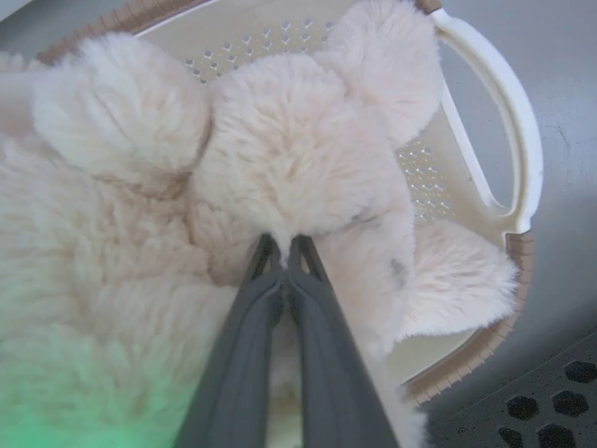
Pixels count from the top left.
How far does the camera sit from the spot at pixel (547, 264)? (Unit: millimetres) 335 mm
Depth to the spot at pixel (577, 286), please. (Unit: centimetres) 34.0 cm
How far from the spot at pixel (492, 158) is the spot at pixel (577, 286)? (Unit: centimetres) 18.1 cm
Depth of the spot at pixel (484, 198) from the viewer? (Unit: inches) 6.8 in
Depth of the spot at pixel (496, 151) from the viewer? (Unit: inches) 12.4 in
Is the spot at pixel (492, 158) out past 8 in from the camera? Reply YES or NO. YES
